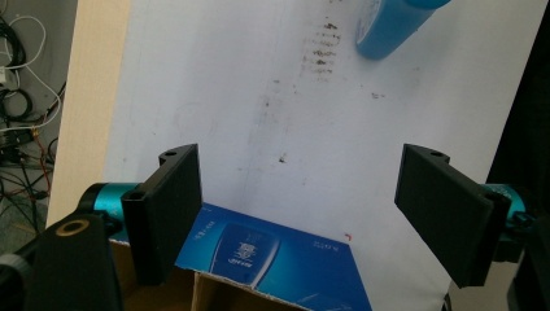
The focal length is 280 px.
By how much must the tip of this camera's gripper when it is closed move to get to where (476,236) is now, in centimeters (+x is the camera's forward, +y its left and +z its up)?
(-4.5, -4.0, -1.3)

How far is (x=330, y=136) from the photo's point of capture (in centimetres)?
36.5

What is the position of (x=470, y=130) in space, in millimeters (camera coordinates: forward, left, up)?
(348, -243, 32)

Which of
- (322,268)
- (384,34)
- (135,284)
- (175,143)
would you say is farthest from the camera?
(175,143)

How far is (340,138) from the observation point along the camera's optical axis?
0.365 m

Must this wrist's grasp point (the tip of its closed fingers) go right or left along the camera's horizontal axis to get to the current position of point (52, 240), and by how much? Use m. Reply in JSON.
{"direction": "left", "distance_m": 0.057}

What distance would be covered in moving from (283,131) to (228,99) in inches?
3.30

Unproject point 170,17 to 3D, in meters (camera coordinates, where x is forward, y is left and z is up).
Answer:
(0.369, 0.138, 0.182)

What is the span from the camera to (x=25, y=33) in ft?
3.604

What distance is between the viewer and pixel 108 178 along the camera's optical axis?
403mm

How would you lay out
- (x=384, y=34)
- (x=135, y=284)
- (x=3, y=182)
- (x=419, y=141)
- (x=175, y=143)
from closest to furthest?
(x=384, y=34) < (x=135, y=284) < (x=419, y=141) < (x=175, y=143) < (x=3, y=182)

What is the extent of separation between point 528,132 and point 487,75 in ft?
0.274

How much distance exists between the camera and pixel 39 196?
46.93 inches

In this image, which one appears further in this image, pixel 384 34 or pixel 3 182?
pixel 3 182

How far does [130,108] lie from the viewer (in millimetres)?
387

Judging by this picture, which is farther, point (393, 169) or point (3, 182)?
point (3, 182)

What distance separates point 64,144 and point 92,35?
0.168 meters

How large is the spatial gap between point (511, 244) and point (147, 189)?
0.093 m

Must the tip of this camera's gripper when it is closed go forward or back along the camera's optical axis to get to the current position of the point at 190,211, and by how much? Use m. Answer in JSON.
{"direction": "back", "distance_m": 0.017}

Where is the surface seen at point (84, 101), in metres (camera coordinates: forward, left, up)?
(0.412, 0.281, 0.080)

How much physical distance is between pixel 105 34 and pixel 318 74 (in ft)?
1.011

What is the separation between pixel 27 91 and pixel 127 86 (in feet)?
3.609

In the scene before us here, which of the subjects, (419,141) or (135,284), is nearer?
(135,284)

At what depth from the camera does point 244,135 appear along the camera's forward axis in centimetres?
37.6

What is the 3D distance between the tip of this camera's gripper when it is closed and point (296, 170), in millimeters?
262

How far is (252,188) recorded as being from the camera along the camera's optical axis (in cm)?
38.3

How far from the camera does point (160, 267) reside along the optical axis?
7.5 centimetres
